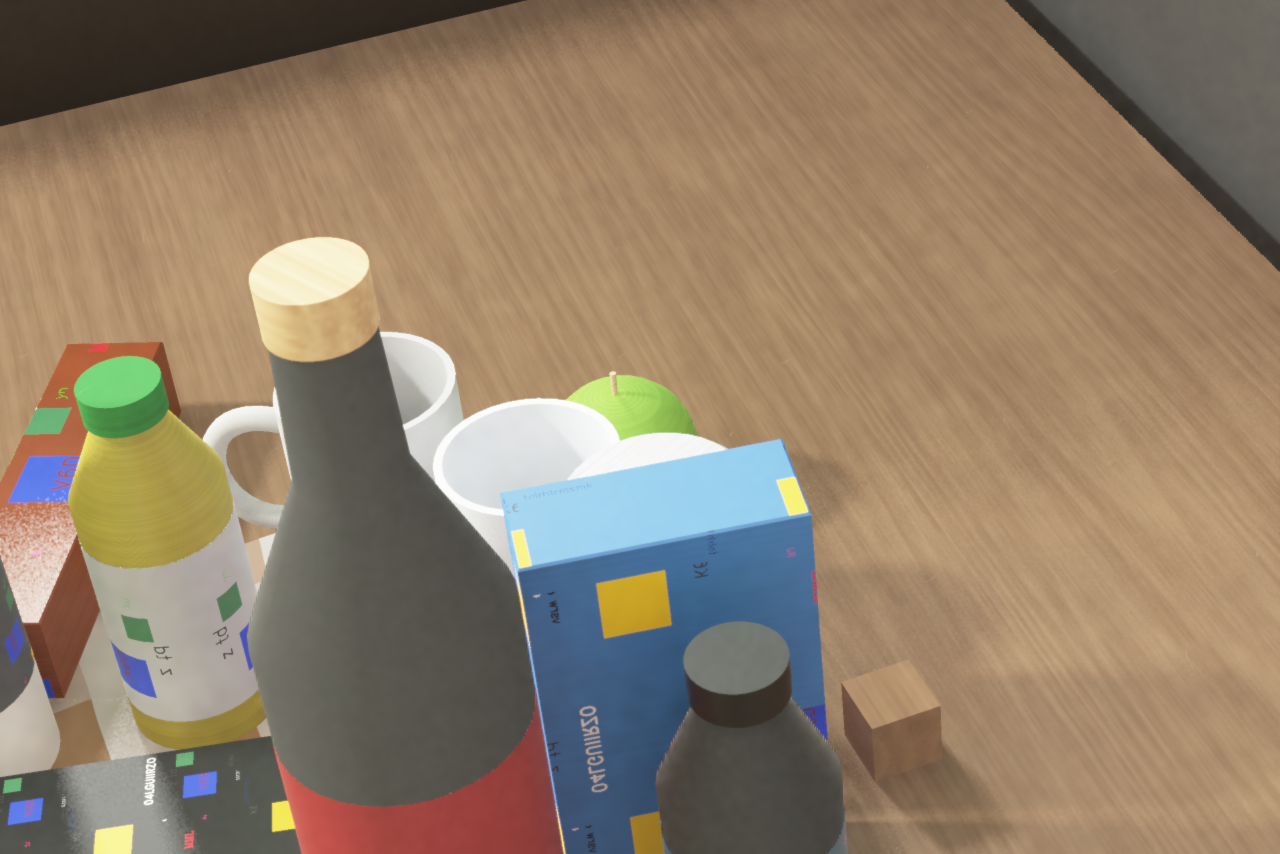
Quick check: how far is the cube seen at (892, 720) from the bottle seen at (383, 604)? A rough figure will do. 268 millimetres
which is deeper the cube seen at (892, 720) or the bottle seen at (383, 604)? the cube
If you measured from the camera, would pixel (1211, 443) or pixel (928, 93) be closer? pixel (1211, 443)
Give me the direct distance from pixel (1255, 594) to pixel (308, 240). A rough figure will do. 452 millimetres
